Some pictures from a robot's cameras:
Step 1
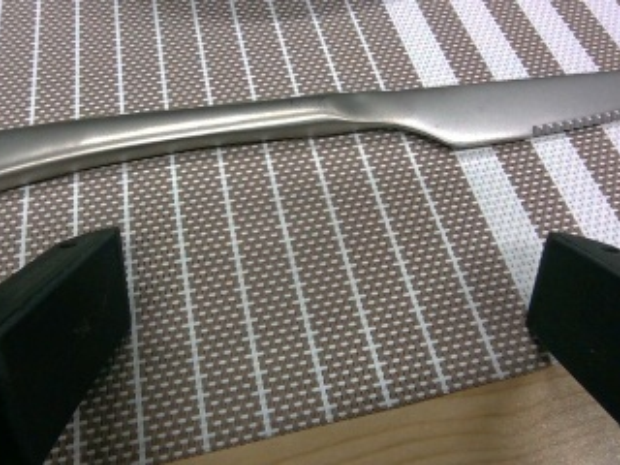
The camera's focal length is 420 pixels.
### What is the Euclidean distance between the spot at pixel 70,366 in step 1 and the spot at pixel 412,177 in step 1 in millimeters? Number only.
90

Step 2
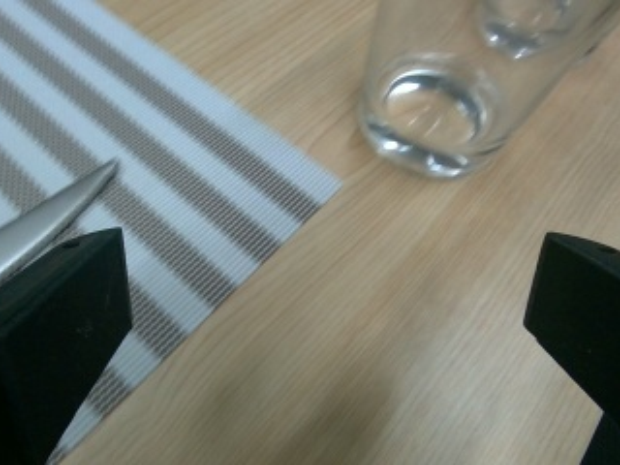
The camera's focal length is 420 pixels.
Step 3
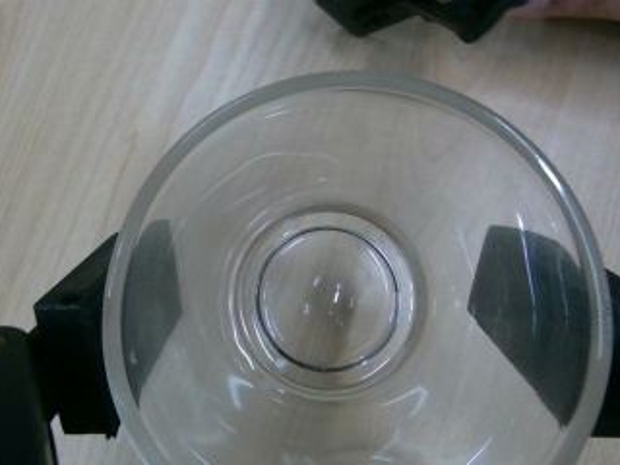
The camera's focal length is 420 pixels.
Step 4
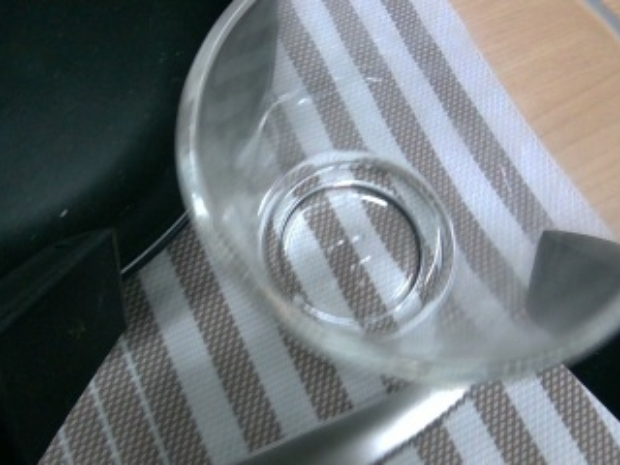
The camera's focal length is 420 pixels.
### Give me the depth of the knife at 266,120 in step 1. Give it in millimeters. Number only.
113

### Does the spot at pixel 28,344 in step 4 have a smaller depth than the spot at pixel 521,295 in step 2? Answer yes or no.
yes

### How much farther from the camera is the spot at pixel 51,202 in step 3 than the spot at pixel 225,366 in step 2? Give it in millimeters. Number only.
56

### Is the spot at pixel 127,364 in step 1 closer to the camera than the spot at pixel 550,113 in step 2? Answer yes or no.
yes

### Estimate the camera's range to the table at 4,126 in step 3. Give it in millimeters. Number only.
195

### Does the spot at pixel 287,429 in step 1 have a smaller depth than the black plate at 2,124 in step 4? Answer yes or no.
yes

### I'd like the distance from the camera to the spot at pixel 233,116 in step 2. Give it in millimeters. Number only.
182

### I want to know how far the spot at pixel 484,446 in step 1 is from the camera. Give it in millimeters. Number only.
87

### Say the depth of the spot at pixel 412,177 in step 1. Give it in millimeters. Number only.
114

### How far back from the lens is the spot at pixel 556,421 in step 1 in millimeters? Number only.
90

